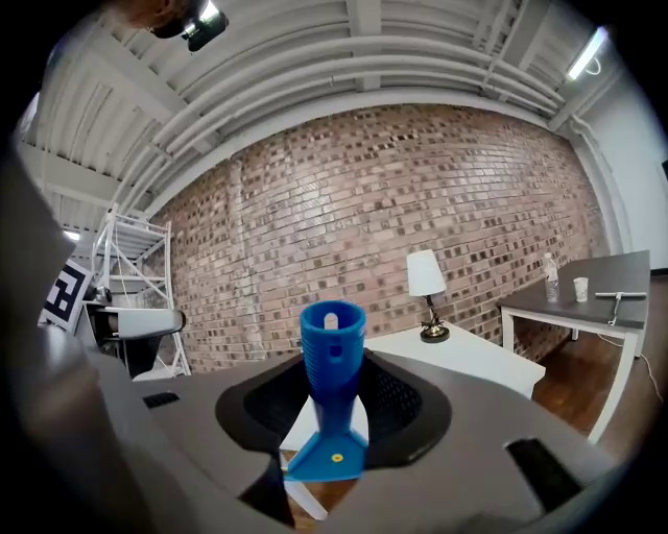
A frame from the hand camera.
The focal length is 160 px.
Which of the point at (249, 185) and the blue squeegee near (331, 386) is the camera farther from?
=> The point at (249, 185)
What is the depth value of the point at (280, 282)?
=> 90.1 centimeters
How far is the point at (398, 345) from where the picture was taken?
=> 63.5 centimeters
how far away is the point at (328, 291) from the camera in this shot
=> 85.3 centimeters
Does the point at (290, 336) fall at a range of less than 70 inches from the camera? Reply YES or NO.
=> YES
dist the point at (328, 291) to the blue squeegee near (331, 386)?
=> 78.3 centimeters
